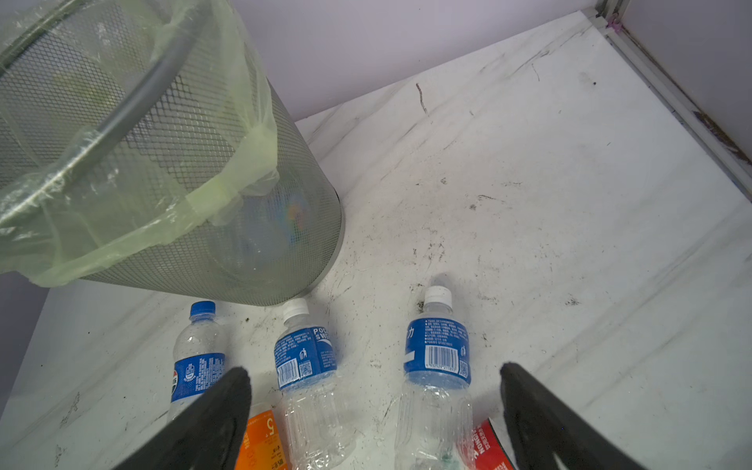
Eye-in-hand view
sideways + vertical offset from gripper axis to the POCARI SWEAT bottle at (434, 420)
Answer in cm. right 5.7 centimetres, down 15.6 centimetres
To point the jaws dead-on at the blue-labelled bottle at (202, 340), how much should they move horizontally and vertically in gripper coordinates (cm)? left 21.5 centimetres, down 18.6 centimetres
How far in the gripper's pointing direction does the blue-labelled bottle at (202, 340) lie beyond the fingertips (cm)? about 18.3 centimetres
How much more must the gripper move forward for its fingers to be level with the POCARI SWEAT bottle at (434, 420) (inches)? about 2.8 inches
